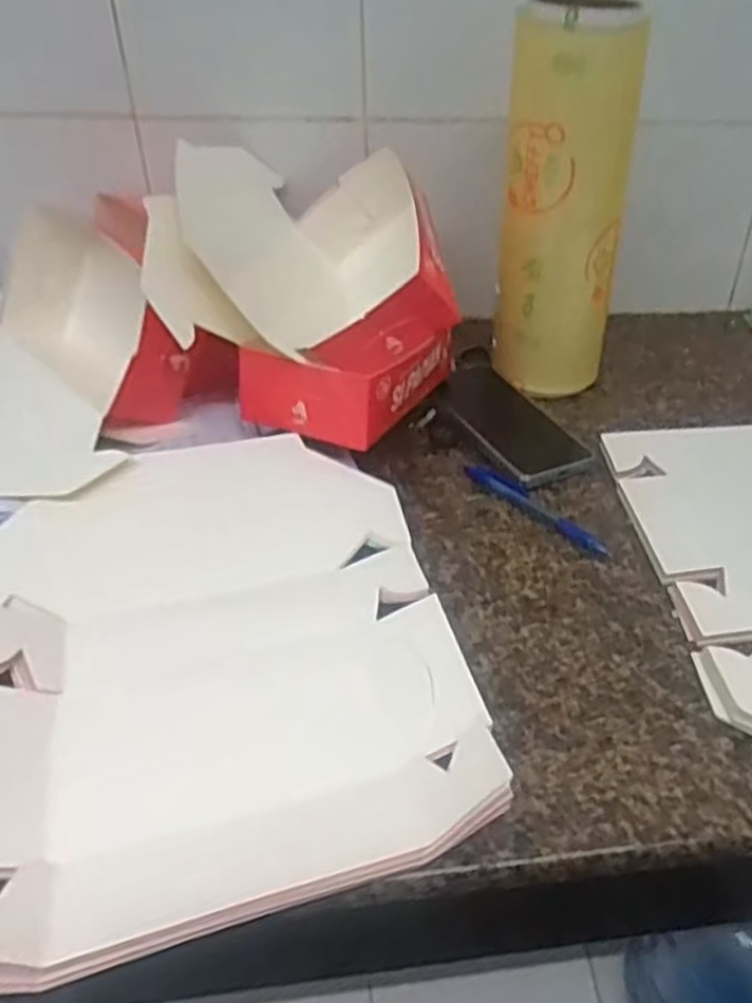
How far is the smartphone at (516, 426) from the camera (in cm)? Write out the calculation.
Edges: (452, 373), (574, 474)
Physical size across the line of sight ~ 13.8 cm
Apparent size = sqrt((574 - 452)**2 + (474 - 373)**2) = 158 px
Focal length ~ 840 px
Distance = focal length * physical size / apparent size = 840 * 13.8 / 158 = 73.4 cm
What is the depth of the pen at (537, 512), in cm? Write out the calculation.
Edges: (466, 465), (609, 555)
Physical size across the line of sight ~ 13.0 cm
Apparent size = sqrt((609 - 466)**2 + (555 - 465)**2) = 169 px
Distance = focal length * physical size / apparent size = 840 * 13.0 / 169 = 64.6 cm
